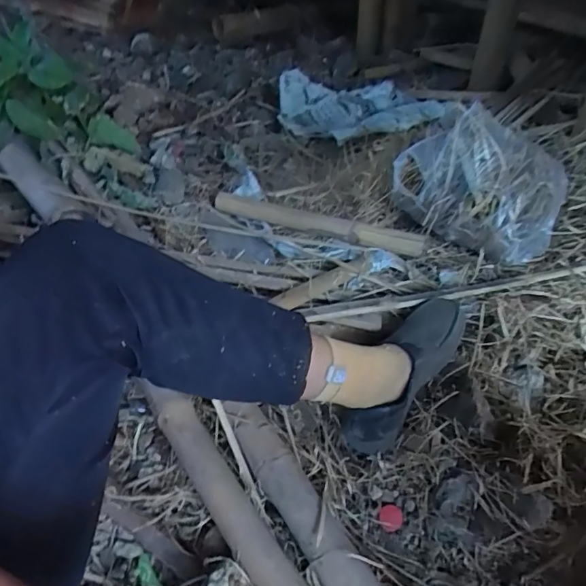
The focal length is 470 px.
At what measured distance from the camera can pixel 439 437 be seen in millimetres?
634

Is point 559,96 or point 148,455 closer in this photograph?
point 148,455

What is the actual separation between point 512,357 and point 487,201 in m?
0.271

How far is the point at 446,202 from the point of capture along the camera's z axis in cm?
85.4

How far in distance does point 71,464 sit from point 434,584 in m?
0.436

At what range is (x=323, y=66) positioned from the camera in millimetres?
1652

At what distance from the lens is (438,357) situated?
2.170 feet

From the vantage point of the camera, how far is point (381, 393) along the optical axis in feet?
2.027

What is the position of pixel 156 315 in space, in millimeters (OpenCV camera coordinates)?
(-130, 21, 446)

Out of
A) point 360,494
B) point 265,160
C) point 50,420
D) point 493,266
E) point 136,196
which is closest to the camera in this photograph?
point 50,420

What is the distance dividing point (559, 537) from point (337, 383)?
32.3cm

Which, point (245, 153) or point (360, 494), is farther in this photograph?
point (245, 153)

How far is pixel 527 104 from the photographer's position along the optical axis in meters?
1.300

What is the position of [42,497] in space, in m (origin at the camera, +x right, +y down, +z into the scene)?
(-0.179, 0.146, 0.334)

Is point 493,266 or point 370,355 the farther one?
point 493,266

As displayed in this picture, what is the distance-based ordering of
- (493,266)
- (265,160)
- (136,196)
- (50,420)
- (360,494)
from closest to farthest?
(50,420) < (360,494) < (493,266) < (136,196) < (265,160)

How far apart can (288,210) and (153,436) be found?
52.5 centimetres

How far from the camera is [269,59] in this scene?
1726 millimetres

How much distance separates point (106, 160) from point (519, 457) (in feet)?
3.102

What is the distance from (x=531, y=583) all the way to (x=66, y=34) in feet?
7.185

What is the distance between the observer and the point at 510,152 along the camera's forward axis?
31.30 inches

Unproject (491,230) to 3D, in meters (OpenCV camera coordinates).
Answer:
(0.352, -0.112, 0.829)

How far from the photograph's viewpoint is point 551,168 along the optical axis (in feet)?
2.740
